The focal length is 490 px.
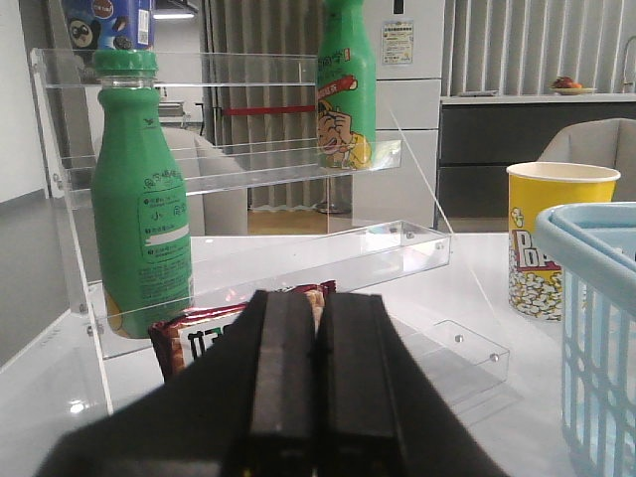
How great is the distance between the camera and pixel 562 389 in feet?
1.228

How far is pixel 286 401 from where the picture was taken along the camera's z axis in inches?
3.01

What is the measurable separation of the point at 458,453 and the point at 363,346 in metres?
0.028

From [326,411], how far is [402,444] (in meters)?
0.012

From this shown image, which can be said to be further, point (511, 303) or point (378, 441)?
point (511, 303)

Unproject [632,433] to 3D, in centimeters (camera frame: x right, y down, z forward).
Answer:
(18.0, 12.5, 28.1)

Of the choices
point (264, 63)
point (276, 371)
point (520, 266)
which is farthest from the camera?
point (520, 266)

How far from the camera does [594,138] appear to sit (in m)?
1.668

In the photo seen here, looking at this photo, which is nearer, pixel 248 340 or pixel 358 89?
pixel 248 340

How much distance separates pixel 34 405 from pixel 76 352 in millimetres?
93

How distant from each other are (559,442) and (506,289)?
31.1 cm

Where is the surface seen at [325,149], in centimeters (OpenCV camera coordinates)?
(0.7, -7.0, 50.9)

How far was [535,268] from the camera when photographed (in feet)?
1.911

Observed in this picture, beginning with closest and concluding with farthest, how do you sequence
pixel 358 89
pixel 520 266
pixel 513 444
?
1. pixel 513 444
2. pixel 358 89
3. pixel 520 266

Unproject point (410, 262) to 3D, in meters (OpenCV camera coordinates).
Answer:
(0.091, 0.046, 0.482)

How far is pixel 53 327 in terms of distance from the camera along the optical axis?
0.599 m

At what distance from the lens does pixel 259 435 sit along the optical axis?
2.73 inches

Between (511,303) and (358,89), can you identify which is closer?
(358,89)

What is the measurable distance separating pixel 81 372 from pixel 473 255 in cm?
60.5

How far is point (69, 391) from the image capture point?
475mm

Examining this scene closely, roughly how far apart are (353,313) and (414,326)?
51.1 centimetres

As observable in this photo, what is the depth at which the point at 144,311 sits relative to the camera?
350 mm

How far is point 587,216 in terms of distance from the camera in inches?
14.76
